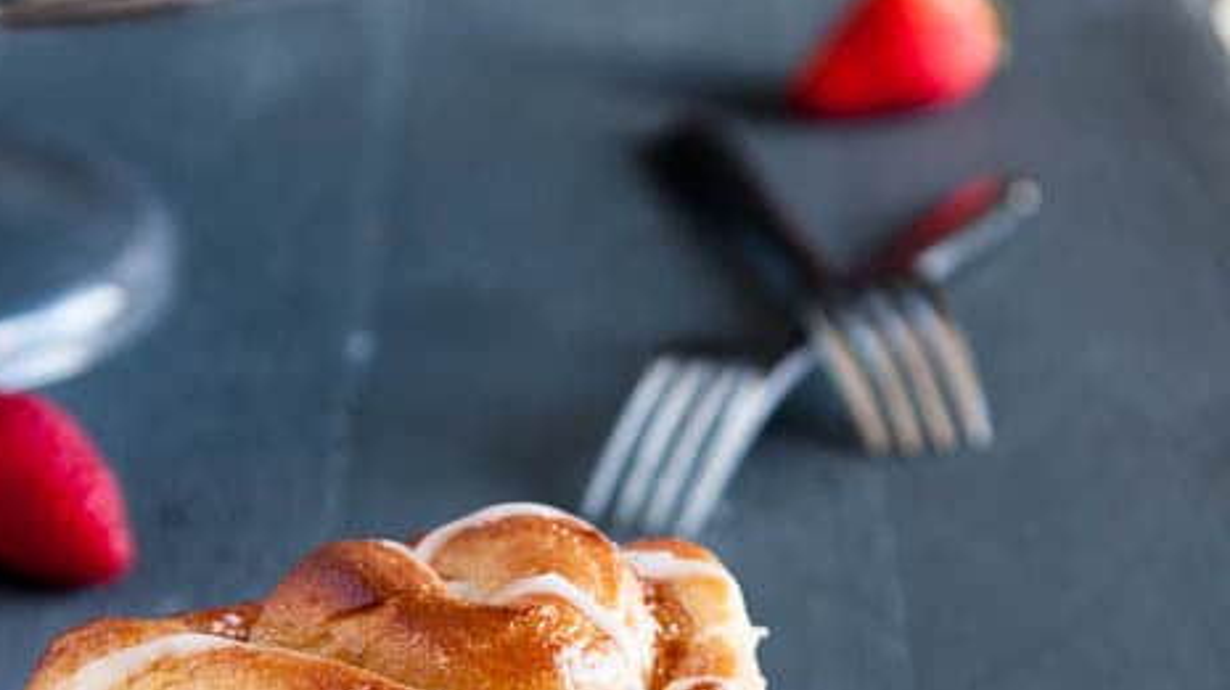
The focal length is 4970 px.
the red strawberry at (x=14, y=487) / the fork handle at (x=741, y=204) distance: 0.19 m
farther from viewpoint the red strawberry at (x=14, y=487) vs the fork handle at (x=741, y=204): The fork handle
